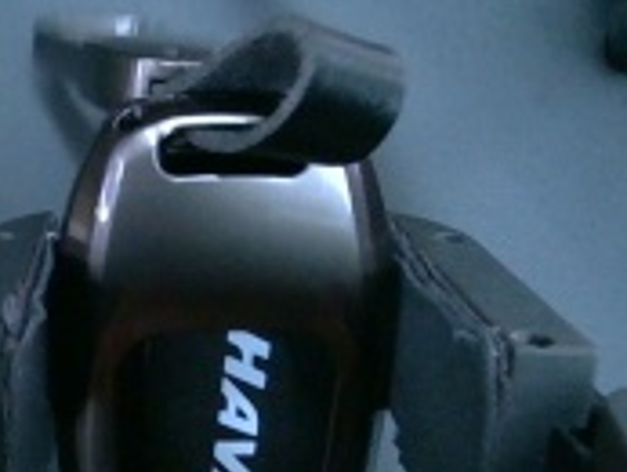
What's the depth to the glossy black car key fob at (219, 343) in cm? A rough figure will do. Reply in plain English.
The camera sees the glossy black car key fob at (219, 343) at a depth of 8 cm.

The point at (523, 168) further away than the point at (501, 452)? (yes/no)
Yes

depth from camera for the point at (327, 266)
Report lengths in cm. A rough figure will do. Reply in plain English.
Seen from the camera, the point at (327, 266) lies at a depth of 8 cm.

